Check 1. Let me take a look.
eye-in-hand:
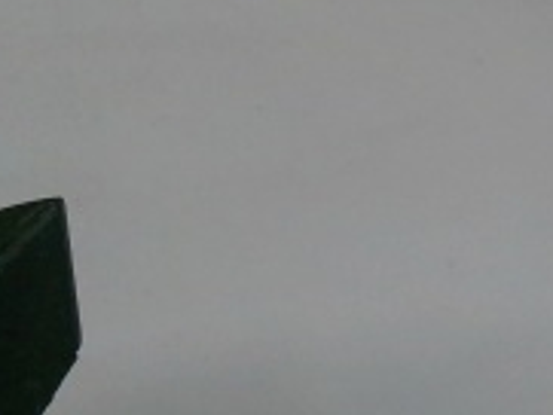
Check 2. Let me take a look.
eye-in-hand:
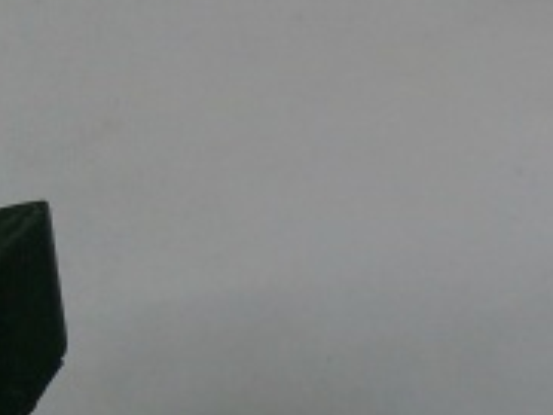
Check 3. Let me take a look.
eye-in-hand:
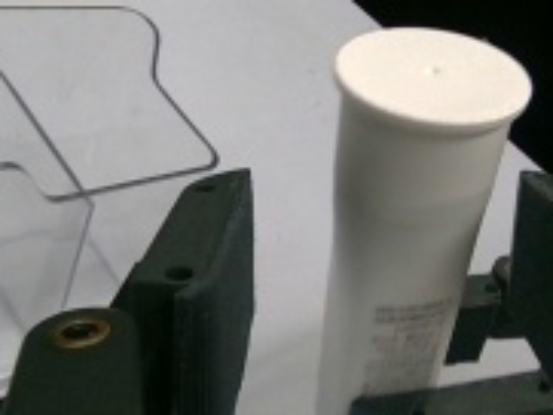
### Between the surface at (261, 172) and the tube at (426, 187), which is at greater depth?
The surface at (261, 172).

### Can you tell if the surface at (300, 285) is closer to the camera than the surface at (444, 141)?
Nope.

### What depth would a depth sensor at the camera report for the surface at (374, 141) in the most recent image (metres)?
0.094 meters.

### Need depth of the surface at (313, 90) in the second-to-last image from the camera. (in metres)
0.236 meters.

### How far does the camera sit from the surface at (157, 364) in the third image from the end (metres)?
0.199 meters.

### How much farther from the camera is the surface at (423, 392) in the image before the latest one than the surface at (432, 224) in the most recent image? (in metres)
0.065 meters.

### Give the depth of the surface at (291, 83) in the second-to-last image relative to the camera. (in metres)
0.237 meters.

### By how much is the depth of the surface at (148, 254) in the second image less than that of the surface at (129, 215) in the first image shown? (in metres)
0.047 meters.

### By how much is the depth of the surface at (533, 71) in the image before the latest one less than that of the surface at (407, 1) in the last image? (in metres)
0.782 meters.

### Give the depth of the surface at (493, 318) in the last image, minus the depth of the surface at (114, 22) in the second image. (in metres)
-0.092 meters.

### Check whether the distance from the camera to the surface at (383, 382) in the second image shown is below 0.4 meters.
Yep.

